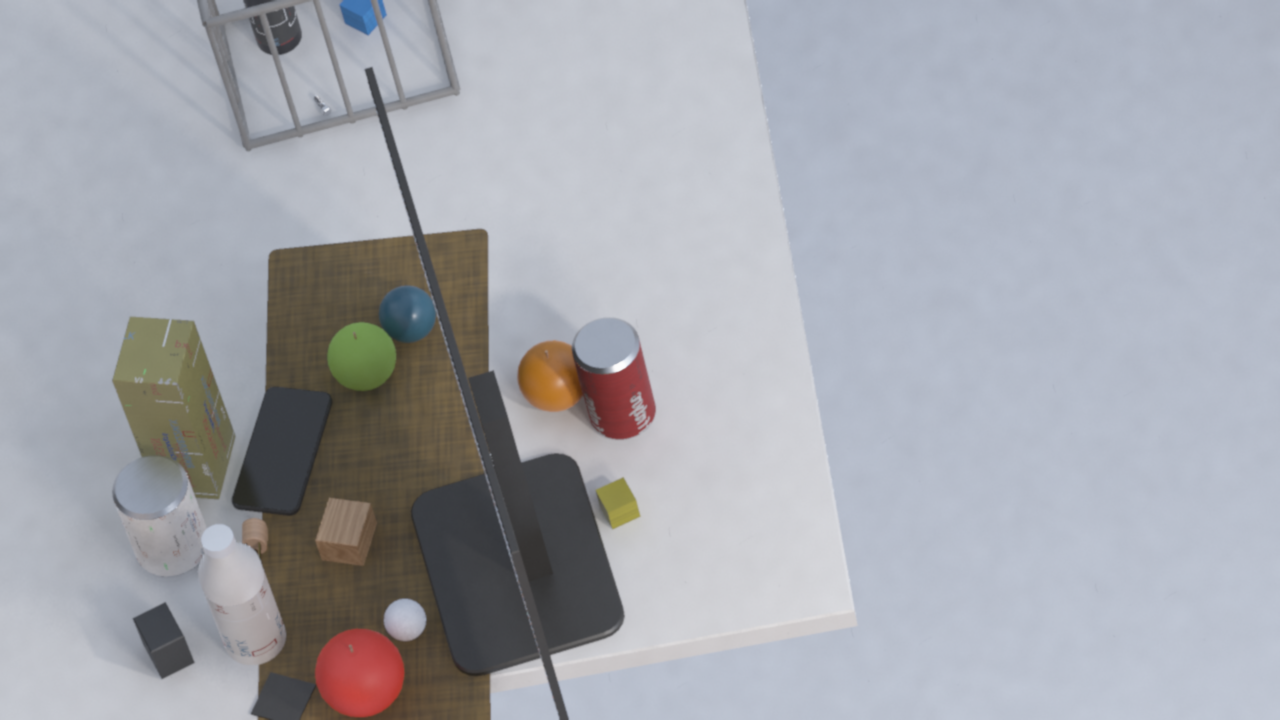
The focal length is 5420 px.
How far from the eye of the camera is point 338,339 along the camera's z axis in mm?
5327

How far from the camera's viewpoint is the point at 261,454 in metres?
5.322

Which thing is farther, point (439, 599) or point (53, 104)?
point (53, 104)

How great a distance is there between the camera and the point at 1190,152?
6.466m

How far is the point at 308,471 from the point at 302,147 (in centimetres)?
40.6

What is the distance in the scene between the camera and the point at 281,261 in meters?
5.464

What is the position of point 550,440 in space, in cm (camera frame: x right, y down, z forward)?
(-8.7, 7.9, 529.3)

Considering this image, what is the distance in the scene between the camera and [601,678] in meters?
6.162

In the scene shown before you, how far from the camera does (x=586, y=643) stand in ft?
16.891

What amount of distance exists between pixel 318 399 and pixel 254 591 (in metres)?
0.307

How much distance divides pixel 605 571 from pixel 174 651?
418mm

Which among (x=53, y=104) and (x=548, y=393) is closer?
(x=548, y=393)

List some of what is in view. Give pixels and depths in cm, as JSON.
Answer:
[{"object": "block", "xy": [346, 531], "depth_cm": 522.1}, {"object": "tile", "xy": [283, 698], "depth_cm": 516.3}]

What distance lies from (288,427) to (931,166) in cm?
139.6

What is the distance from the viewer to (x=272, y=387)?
5366 millimetres

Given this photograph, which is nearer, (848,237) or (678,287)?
(678,287)

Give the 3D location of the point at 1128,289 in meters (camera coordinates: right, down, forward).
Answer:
(0.573, -0.083, 6.366)

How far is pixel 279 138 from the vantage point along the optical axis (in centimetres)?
554.4
